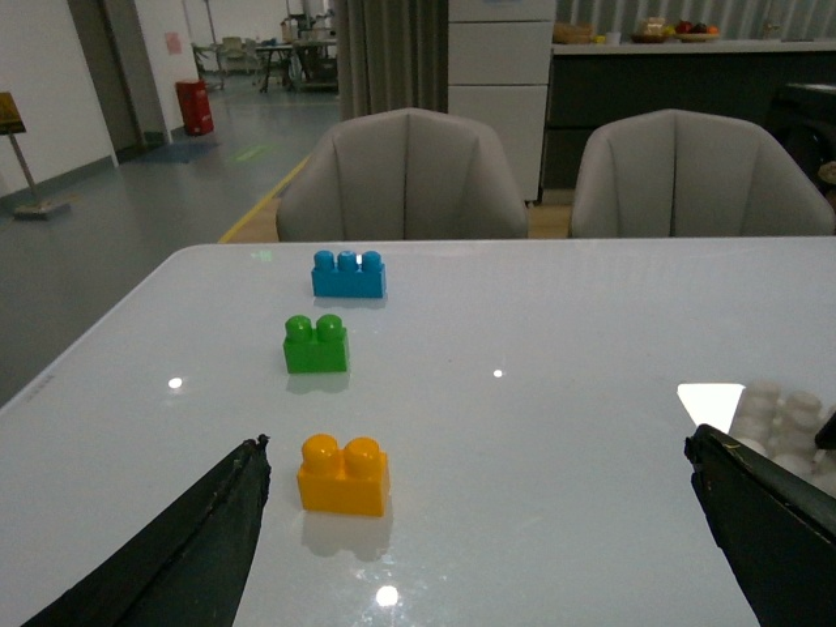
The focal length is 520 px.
<question>Could you tell me the width of the blue block at pixel (344, 280) in centimeters?</question>
<answer>6.2 centimeters</answer>
<question>In the real world, how long is the blue block at pixel (344, 280) in centimeters?</question>
<answer>9.7 centimeters</answer>
<question>What is the true 3D distance from the blue block at pixel (344, 280) to the green block at pixel (318, 349) in centimeters?</question>
<answer>17.7 centimeters</answer>
